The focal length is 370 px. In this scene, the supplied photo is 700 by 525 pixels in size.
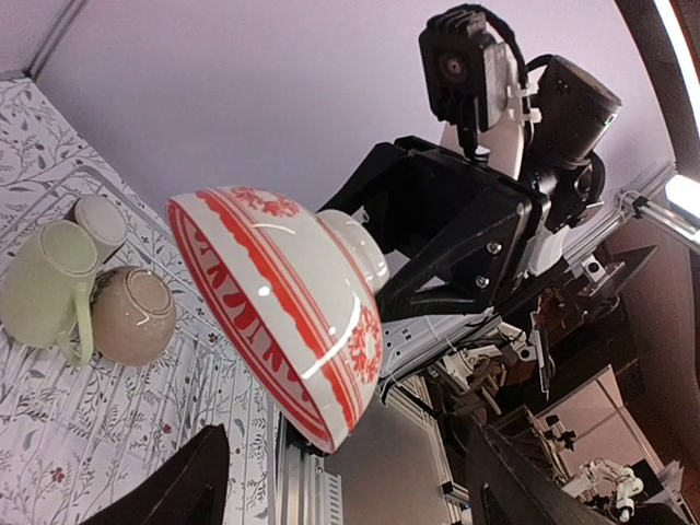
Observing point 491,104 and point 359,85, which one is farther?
point 359,85

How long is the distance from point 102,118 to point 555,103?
2.261 ft

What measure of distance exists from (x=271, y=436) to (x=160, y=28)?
66.6 cm

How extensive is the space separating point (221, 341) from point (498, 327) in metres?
0.575

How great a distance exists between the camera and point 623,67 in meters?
0.546

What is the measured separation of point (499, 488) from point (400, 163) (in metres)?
0.165

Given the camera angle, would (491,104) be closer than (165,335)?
Yes

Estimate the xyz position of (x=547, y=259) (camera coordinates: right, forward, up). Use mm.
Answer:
(259, 434, -3)

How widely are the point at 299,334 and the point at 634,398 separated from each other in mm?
4764

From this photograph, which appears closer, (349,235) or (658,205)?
(349,235)

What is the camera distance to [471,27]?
0.124 m

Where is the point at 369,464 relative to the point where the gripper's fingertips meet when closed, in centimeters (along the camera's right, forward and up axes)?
(4.1, 51.1, -32.3)

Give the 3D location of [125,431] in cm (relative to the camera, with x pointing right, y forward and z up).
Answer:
(-22.3, 30.3, -17.6)

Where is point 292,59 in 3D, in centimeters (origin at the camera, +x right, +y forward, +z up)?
(-8.7, 53.8, 31.7)

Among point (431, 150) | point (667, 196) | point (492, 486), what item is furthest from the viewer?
point (667, 196)

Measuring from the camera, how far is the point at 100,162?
1.689ft

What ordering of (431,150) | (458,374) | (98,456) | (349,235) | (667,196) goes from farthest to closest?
(458,374) > (667,196) > (98,456) > (431,150) > (349,235)

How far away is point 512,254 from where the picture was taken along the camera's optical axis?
0.166m

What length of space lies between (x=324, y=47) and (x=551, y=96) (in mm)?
447

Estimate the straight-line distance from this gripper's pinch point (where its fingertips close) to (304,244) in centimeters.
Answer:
5.8

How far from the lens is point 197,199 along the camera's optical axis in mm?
104

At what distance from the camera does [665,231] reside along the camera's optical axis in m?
0.541

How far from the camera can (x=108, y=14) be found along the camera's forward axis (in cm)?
46.3

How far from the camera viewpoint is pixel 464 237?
14.8cm

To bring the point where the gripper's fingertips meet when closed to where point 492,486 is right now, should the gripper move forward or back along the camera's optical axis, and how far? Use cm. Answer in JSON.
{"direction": "back", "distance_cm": 2.1}

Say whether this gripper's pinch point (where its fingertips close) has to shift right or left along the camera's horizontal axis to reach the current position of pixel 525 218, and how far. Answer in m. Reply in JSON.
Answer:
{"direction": "right", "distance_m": 0.080}

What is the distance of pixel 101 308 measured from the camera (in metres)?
0.307
